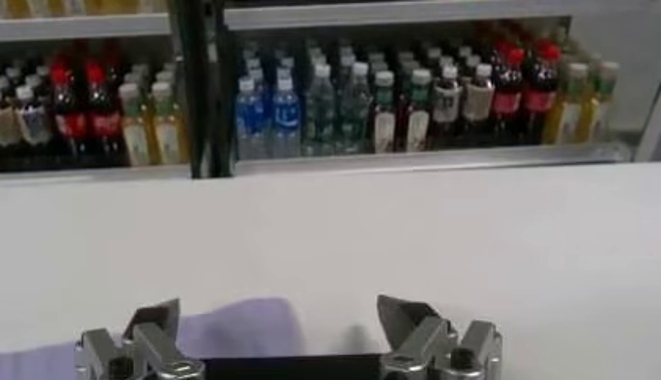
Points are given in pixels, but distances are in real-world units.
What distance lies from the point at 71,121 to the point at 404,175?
974 mm

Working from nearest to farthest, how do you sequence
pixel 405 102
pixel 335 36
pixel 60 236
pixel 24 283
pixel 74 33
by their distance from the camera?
1. pixel 24 283
2. pixel 60 236
3. pixel 74 33
4. pixel 405 102
5. pixel 335 36

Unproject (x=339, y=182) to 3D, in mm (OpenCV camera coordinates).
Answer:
(5, -4, 331)

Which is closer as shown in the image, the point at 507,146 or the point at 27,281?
the point at 27,281

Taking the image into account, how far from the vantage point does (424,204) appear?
1.023ft

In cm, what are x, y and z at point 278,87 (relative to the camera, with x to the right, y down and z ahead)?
(-11.4, -21.9, 113.4)

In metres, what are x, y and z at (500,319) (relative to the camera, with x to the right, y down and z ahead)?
(0.075, 0.058, 0.234)

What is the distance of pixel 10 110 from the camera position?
1.06m

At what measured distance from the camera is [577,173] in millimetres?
348

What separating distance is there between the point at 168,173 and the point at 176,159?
0.134 ft

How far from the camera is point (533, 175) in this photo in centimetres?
34.5

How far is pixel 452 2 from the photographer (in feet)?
3.52

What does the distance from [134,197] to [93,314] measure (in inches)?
4.01

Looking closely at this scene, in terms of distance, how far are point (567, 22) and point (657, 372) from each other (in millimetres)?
1428

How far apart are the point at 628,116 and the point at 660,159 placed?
0.22 metres

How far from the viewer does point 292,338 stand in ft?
0.72

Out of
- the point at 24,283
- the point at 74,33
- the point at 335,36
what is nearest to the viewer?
the point at 24,283

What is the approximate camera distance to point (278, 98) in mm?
1133

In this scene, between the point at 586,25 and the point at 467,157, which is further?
the point at 586,25

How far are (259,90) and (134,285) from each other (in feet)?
3.08

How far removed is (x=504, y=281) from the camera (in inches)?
10.05

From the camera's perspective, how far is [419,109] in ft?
3.90

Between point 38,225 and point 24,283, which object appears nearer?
point 24,283
